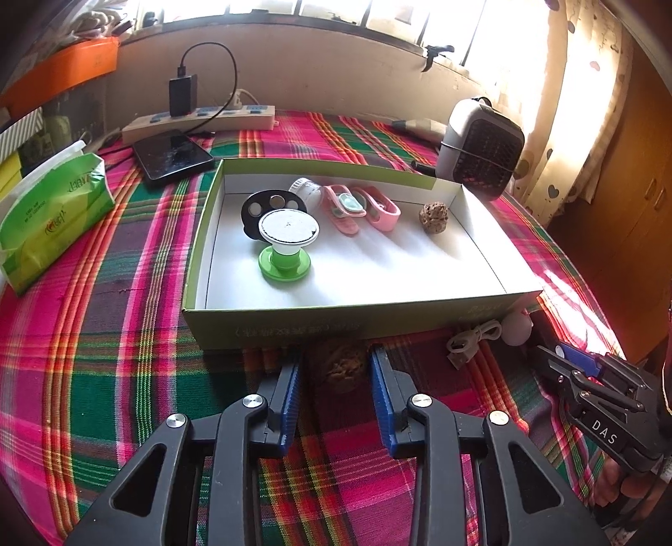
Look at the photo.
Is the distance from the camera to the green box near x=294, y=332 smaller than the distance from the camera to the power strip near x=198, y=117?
yes

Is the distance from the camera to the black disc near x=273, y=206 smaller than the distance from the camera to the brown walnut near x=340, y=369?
no

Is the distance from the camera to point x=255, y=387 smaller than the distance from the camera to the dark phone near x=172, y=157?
yes

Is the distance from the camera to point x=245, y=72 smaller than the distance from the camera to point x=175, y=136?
no

